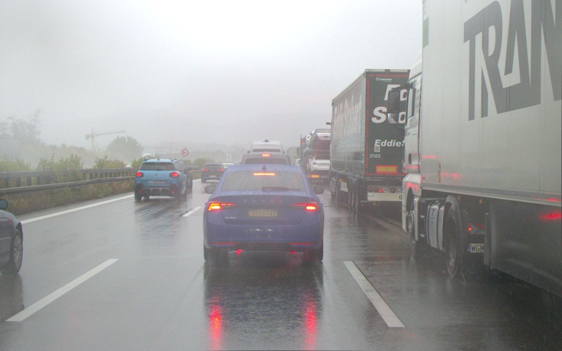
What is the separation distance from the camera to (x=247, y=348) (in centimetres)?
1358

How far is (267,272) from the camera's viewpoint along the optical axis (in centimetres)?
1376

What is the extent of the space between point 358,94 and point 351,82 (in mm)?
376

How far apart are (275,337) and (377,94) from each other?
44.1ft

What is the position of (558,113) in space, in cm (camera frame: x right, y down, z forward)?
(226, -47, 812)

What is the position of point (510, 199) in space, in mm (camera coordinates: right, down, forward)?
(2263, 270, 9826)

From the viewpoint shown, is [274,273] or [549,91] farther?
[274,273]

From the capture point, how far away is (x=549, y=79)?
323 inches

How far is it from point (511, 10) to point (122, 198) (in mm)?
30309

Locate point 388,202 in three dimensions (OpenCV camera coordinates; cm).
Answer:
(289, 81, 2639)

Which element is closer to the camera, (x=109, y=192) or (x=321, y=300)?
(x=321, y=300)

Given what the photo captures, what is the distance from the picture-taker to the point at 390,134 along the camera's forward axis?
2633 centimetres

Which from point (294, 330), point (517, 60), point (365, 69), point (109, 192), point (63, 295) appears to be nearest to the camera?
point (517, 60)

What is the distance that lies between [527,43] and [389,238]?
1751cm

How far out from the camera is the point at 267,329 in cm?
1368

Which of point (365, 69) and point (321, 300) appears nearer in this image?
point (321, 300)

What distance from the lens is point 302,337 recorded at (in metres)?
13.7

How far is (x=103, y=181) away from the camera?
41459 mm

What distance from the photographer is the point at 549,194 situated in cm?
837

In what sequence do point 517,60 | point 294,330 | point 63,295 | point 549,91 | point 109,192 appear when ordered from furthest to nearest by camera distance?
point 109,192 > point 294,330 > point 63,295 > point 517,60 > point 549,91

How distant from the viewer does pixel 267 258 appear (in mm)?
13782

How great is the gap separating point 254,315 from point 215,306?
0.56m

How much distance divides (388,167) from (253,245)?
13071mm
